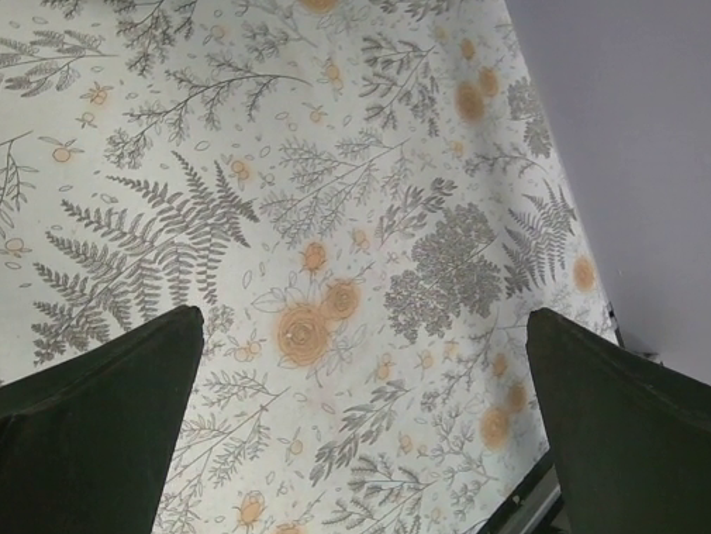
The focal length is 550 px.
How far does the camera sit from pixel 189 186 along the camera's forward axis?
353mm

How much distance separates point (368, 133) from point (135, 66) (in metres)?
0.180

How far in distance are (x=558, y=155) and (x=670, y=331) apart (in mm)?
262

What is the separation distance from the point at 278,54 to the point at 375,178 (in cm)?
12.0

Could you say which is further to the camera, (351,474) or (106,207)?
(351,474)

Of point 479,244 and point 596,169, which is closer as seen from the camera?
point 479,244

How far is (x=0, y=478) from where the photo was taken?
7.2cm

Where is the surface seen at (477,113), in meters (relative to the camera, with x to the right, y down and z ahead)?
(0.119, -0.149, 0.524)

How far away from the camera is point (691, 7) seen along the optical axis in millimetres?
508

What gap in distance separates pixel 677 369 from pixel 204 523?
24.05 inches

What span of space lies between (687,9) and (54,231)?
58.1 centimetres

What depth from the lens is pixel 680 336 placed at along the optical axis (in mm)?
662

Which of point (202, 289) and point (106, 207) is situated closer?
point (106, 207)

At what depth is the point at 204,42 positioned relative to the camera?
0.366m

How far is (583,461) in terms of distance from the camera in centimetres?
11.1

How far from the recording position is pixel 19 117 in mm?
300

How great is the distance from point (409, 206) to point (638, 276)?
1.229 feet

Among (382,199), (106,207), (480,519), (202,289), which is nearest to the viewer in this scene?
(106,207)

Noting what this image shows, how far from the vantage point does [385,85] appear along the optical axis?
456 mm

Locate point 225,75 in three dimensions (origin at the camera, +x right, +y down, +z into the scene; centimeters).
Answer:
(-8.9, -13.1, 37.4)

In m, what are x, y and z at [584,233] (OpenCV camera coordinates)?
(0.294, -0.043, 0.688)

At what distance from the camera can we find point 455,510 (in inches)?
18.27

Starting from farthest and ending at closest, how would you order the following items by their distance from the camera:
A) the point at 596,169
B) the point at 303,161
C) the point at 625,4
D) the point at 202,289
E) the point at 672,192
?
the point at 596,169 > the point at 672,192 > the point at 625,4 > the point at 303,161 > the point at 202,289
